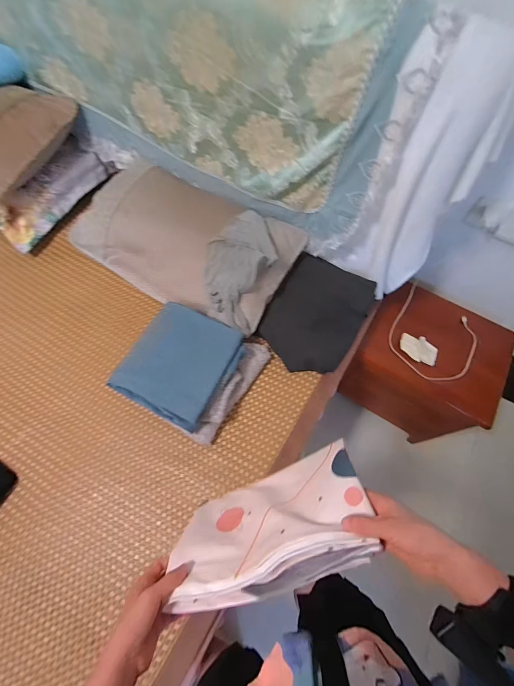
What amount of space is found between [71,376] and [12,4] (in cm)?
104.6

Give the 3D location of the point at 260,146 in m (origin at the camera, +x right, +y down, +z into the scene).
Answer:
(0.010, -0.510, 0.783)

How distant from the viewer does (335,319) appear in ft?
3.023

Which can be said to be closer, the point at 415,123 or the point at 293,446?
the point at 415,123

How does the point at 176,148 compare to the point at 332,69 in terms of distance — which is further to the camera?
the point at 176,148

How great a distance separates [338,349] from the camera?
0.919 m

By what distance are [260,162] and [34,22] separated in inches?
30.26

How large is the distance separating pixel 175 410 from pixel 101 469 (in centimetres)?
24.8

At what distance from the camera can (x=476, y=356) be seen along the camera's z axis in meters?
0.961

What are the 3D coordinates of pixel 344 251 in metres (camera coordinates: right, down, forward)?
(0.260, -0.273, 0.897)

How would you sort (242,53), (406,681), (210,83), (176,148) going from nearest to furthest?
(406,681), (242,53), (210,83), (176,148)

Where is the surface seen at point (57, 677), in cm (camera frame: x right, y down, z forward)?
(-38.6, 64.6, 58.4)

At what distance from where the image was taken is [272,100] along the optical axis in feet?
2.218

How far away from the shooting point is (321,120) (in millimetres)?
657

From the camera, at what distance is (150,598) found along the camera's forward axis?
372 millimetres

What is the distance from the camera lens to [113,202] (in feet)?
3.208

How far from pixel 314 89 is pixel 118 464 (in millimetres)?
960

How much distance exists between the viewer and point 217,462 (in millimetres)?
753

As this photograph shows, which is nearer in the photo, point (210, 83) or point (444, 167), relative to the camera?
point (444, 167)

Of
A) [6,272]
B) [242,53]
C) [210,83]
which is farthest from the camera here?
[6,272]

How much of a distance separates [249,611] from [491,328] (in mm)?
1128

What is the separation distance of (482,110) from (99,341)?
103.1 cm

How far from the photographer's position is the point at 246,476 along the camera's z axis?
733mm
